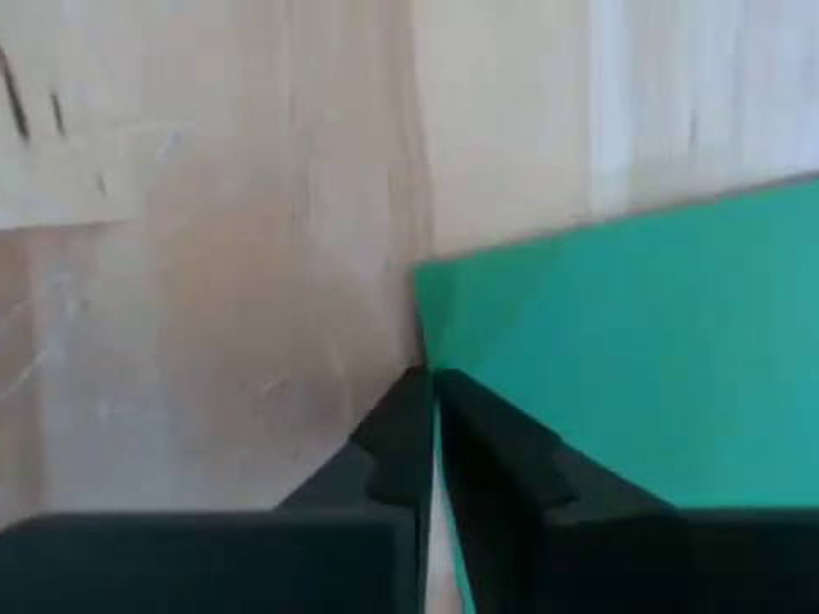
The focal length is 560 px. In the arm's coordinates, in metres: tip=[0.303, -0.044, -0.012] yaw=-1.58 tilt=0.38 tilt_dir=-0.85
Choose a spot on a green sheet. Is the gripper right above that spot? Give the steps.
Green sheet: pixel (703, 333)
Going straight down, the gripper lands at: (433, 399)
Offset right in the image ≈ 0.069 m
Offset up in the image ≈ 0.010 m
Image right, in the arm's axes = (cos(yaw), sin(yaw)) = (cos(-1.58), sin(-1.58)) = (-0.009, -1.000)
Image up, in the arm's axes = (-sin(yaw), cos(yaw)) = (1.000, -0.009)
Move = offset right × image right + offset up × image up = 0.069 × (-0.009, -1.000) + 0.010 × (1.000, -0.009) = (0.009, -0.069) m
New position = tip + move = (0.303, -0.044) + (0.009, -0.069) = (0.312, -0.113) m
Length of the move = √(0.009² + (-0.069)²) = 0.070 m
Lined up (within 0.02 m)? 0.070 ≥ 0.02, so no
